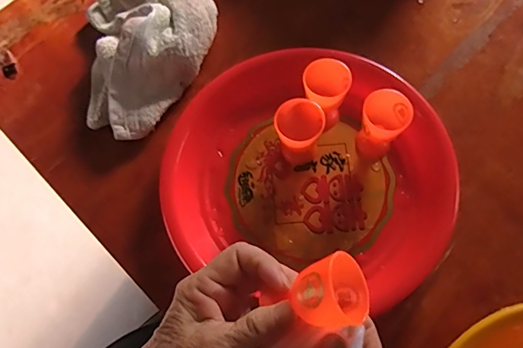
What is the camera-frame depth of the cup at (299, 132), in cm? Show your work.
Edge pixels: (296, 97), (296, 165)
Real size across the line of sight: about 6.1 cm
Size in pixels = 165 - 97 = 68 px
Focal length: about 440 px
Distance = focal length * real size / size in pixels = 440 * 6.1 / 68 = 39.5 cm
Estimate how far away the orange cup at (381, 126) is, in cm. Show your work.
Edge pixels: (408, 98), (359, 156)
Real size across the line of sight: about 7.0 cm
Size in pixels = sqrt((408 - 359)^2 + (156 - 98)^2) = 76 px
Distance = focal length * real size / size in pixels = 440 * 7.0 / 76 = 40.5 cm
